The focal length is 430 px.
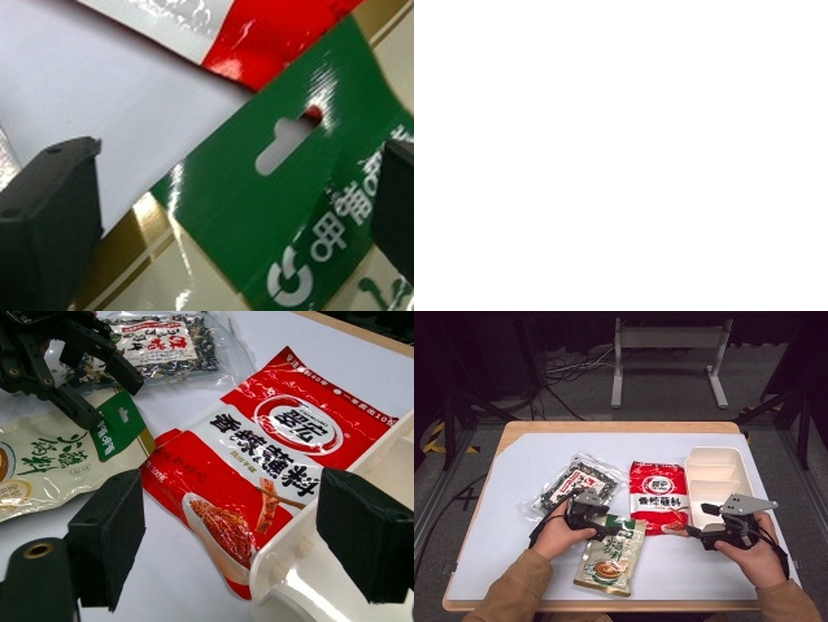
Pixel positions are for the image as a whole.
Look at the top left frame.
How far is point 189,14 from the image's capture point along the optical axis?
14.7cm

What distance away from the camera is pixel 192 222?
9.2cm

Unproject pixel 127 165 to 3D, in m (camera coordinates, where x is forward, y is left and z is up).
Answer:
(0.123, 0.023, -0.003)

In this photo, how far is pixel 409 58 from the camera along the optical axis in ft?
0.426

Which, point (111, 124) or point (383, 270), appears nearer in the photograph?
point (383, 270)

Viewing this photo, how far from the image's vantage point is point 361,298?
10.5 centimetres

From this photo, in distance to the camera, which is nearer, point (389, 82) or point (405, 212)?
point (405, 212)

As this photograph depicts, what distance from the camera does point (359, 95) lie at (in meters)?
0.118

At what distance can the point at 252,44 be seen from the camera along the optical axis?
0.468 ft

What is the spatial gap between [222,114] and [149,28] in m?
0.038

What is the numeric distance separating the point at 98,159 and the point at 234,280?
54 millimetres

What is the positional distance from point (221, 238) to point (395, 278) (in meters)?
0.047

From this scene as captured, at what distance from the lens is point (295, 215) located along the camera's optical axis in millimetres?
103

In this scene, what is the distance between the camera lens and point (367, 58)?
0.397 ft

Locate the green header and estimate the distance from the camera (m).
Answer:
(288, 218), 0.102 m

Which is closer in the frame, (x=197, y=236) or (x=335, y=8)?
(x=197, y=236)

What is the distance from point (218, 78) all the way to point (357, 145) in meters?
0.053

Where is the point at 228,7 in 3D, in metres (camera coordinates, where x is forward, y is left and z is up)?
(0.146, -0.007, 0.049)
